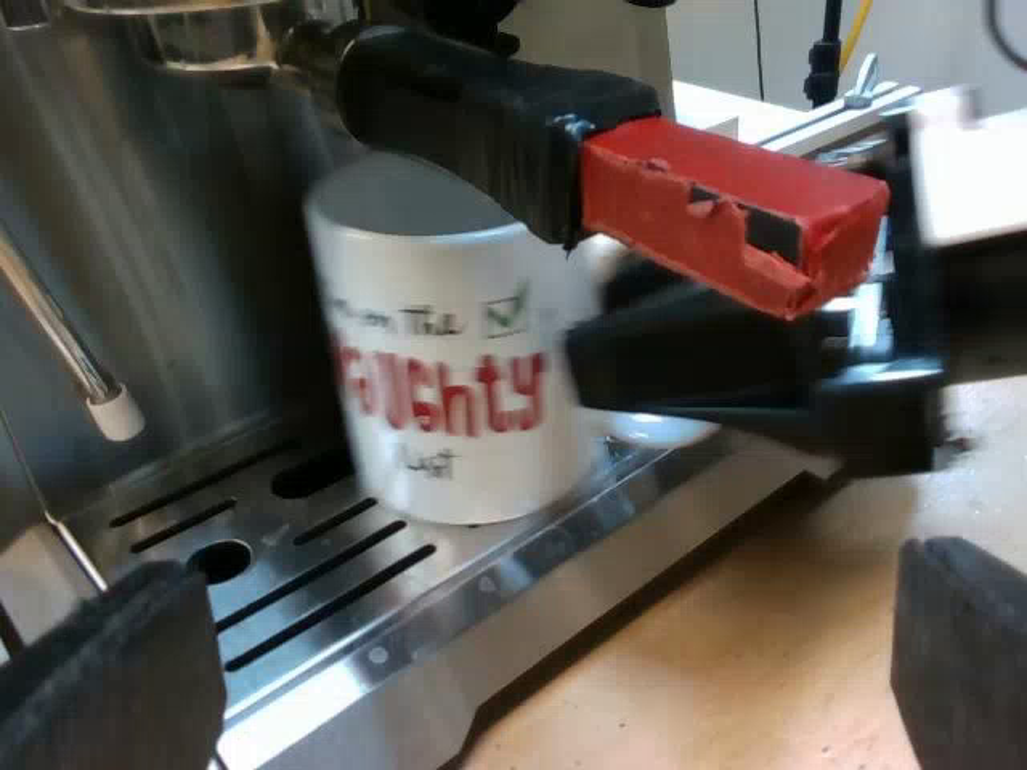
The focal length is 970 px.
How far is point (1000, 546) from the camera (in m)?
0.352
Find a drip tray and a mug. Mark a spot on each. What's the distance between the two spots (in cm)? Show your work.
Drip tray: pixel (361, 616), depth ≈ 26.8 cm
Mug: pixel (446, 303), depth ≈ 25.3 cm
Gap in the image plane ≈ 8.8 cm
Depth gap = 26.8 − 25.3 = 1.5 cm
Total distance = √(gap in the image plane² + depth gap²) = √(8.8² + 1.5²) = 8.9 cm
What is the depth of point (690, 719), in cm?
29.9
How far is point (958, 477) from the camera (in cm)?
38.5
